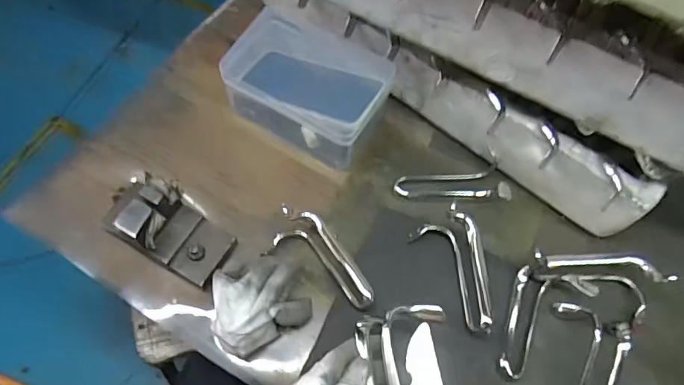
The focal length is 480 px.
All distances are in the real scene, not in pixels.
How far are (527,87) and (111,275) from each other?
0.450 m

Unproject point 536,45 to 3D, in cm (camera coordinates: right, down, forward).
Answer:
(16.8, -12.7, 42.3)

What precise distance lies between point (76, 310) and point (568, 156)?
4.015 ft

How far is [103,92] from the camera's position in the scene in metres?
1.574

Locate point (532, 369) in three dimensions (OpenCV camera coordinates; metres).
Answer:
(0.188, 0.175, 0.473)

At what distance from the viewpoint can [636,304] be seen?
1.654 feet

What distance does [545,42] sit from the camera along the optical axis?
416 mm

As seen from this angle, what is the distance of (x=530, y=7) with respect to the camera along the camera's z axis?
0.408m

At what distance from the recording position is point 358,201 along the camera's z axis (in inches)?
21.74

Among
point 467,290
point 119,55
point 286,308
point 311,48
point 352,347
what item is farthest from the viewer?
point 119,55

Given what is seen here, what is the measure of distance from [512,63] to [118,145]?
44.5 centimetres

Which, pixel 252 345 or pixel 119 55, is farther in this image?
pixel 119 55

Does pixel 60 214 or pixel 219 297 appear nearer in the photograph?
pixel 219 297

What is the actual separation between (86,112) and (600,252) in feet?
5.043

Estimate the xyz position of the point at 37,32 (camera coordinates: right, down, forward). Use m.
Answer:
(-1.258, -0.661, 1.950)

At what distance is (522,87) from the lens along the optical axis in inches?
18.18

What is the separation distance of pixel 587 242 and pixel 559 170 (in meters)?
0.101

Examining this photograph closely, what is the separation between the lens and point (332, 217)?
1.752ft

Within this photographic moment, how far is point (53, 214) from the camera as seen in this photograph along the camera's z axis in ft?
1.664

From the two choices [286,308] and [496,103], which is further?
[496,103]

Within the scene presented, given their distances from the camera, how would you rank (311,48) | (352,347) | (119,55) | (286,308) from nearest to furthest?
(352,347) → (286,308) → (311,48) → (119,55)

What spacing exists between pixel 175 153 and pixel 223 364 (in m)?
0.253

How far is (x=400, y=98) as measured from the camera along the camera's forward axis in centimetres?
60.7
